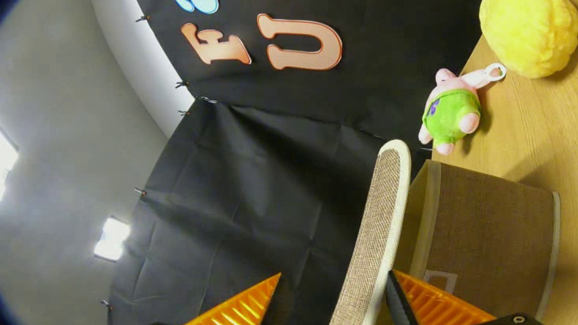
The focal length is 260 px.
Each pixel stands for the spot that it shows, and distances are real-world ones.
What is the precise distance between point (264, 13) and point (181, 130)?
957 millimetres

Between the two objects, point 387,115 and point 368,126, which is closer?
point 387,115

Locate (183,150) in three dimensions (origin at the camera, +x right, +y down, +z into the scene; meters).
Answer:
(-0.598, -0.077, 1.372)

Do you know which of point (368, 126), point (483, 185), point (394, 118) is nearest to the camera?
point (483, 185)

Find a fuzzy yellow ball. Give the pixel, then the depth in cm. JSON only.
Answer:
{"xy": [528, 25], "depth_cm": 13.7}

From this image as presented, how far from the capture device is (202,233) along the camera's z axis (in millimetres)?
1084

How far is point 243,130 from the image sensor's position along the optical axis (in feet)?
4.34

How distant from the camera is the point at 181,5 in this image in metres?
0.83

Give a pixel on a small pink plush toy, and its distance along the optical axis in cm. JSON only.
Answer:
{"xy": [452, 108], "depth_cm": 39.9}

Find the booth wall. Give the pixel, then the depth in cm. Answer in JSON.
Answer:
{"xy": [265, 190], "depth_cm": 112.5}

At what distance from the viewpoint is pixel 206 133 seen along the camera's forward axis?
1391 millimetres

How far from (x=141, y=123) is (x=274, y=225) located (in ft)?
8.95

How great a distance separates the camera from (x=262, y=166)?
118.9 centimetres

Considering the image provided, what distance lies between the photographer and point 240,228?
1.06 m

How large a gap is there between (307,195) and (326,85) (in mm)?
539

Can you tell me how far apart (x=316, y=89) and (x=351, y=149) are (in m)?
0.34

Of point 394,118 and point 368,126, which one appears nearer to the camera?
point 394,118

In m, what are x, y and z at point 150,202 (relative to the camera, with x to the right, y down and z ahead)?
(-0.737, 0.231, 1.214)

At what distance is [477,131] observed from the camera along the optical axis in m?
0.42

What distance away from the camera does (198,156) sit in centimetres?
131.8
